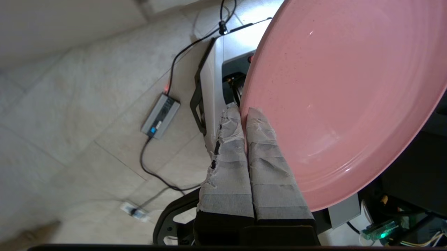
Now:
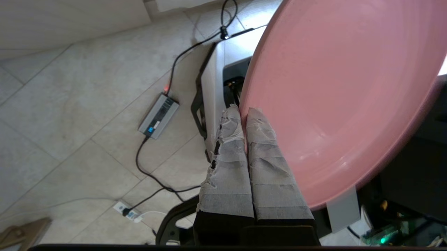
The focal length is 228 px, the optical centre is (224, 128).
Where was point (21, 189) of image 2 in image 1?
[29, 193]
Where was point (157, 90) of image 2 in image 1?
[158, 90]
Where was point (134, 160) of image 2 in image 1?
[138, 160]
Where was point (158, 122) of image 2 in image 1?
[159, 122]
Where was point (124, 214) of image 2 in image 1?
[131, 214]
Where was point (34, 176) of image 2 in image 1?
[41, 181]
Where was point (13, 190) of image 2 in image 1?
[21, 194]
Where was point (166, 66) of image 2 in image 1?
[165, 66]
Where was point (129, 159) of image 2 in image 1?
[133, 160]
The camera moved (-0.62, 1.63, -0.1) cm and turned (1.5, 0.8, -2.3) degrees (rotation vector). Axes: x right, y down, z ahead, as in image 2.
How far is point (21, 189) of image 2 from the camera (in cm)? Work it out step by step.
Same point in image 1: (29, 193)
Lens distortion: small
Without the rotation = (29, 193) rotated by (-1.5, -0.8, 2.3) degrees = (19, 192)
Shift in y = 192 − 189 = 3 px, too small to triangulate
Estimated depth ≈ 105.7 cm
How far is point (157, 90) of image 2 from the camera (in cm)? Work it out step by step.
Same point in image 1: (158, 90)
Lens distortion: small
Without the rotation = (158, 90) rotated by (-1.5, -0.8, 2.3) degrees = (156, 93)
Shift in y = 93 − 90 = 3 px, too small to triangulate
Estimated depth ≈ 107.0 cm
